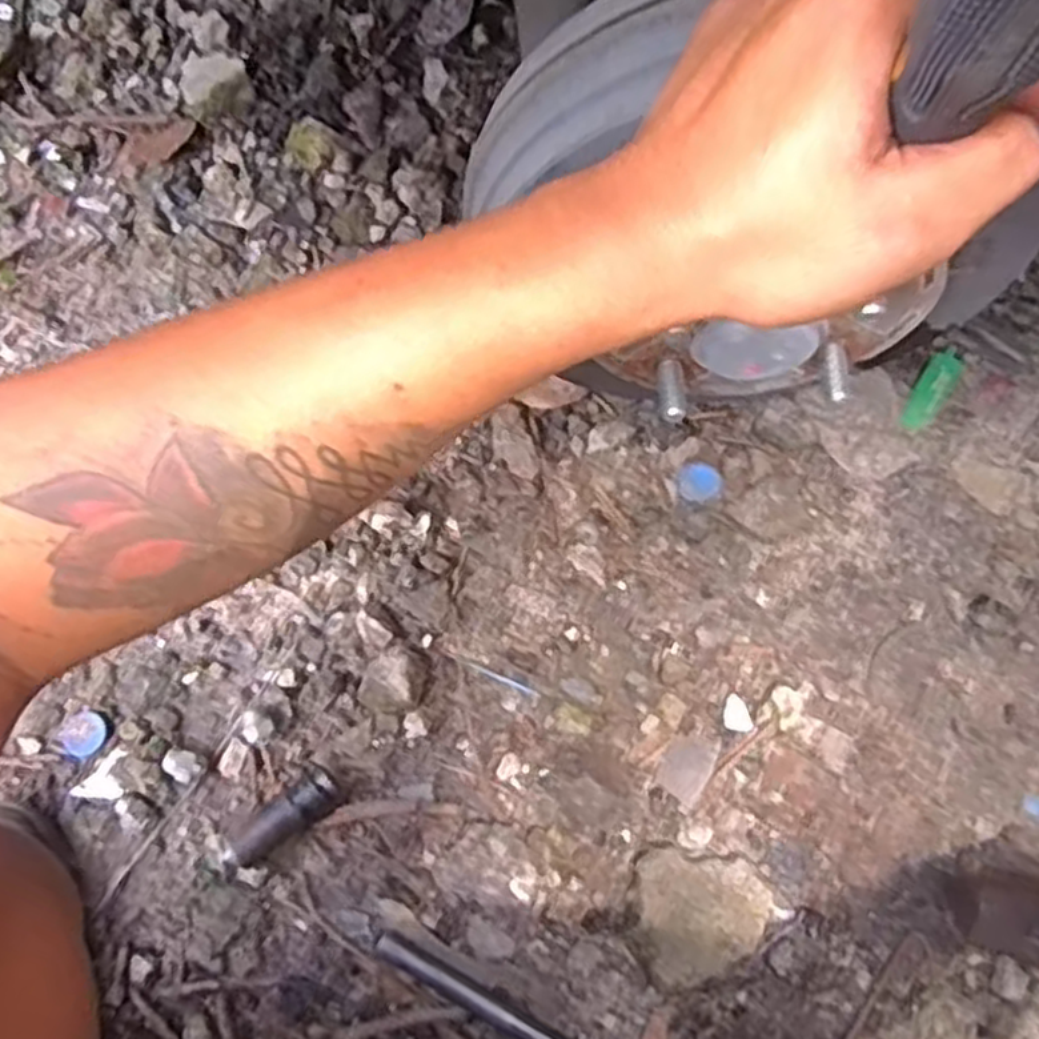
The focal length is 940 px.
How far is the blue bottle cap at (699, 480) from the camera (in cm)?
69.9
